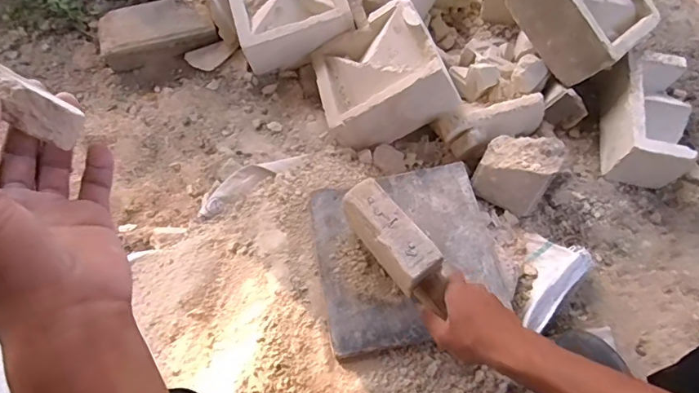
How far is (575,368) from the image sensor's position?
16.82 inches

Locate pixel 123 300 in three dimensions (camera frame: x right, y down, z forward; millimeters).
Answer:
(-114, 53, 244)

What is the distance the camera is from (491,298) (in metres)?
0.54

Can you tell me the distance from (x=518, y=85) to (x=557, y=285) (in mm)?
344

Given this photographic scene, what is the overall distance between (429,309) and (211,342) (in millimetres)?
299

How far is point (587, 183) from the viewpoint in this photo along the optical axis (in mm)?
812

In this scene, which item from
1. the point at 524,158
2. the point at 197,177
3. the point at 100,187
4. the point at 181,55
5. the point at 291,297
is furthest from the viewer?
the point at 181,55

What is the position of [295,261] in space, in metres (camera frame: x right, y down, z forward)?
(-0.077, 0.091, 0.681)

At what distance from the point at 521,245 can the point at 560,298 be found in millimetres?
103

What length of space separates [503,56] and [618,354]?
0.54 meters

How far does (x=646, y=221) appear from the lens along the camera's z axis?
779 mm

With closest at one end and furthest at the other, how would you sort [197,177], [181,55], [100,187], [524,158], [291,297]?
1. [100,187]
2. [291,297]
3. [524,158]
4. [197,177]
5. [181,55]

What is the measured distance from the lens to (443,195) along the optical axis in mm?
718

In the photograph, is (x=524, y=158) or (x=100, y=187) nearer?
(x=100, y=187)

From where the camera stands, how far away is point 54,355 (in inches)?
8.17

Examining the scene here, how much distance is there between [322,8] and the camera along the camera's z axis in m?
0.86

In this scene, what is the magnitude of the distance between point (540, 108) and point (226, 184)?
0.52 meters

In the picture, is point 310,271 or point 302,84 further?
point 302,84

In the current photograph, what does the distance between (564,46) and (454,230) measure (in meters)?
0.37

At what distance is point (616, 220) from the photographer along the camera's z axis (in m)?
0.78

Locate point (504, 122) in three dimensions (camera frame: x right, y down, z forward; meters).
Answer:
(0.253, -0.121, 0.789)

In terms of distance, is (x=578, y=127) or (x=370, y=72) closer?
(x=370, y=72)

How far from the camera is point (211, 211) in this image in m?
0.76
